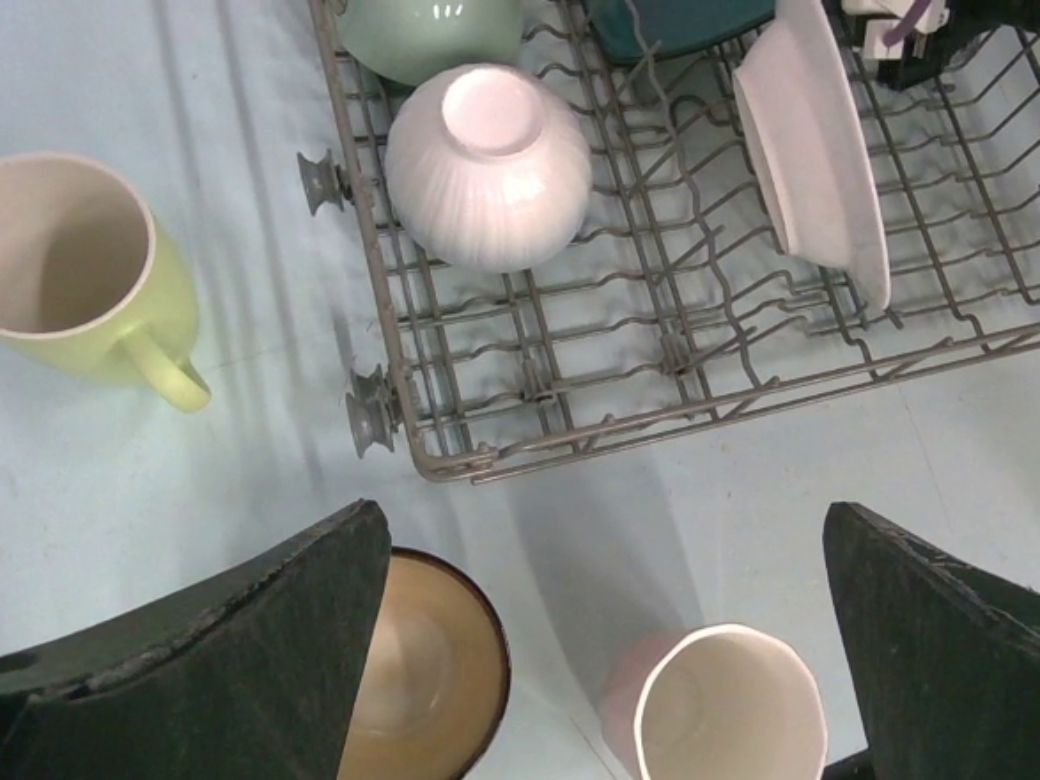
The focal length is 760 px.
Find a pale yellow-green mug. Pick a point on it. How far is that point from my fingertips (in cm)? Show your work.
Where the fingertips would meet: at (599, 518), depth: about 14.9 cm
Pale yellow-green mug: at (50, 257), depth: about 34.4 cm
Ahead = object depth - fingertip depth = 34.4 - 14.9 = 19.5 cm
Right of the fingertips: about -25.4 cm
Down from the fingertips: about -9.5 cm
Total distance = sqrt(ahead^2 + right^2 + down^2) = sqrt(19.5^2 + (-25.4)^2 + (-9.5)^2) = 33.4 cm
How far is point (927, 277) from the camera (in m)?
0.510
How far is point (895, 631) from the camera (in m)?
0.112
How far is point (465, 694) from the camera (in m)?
0.360
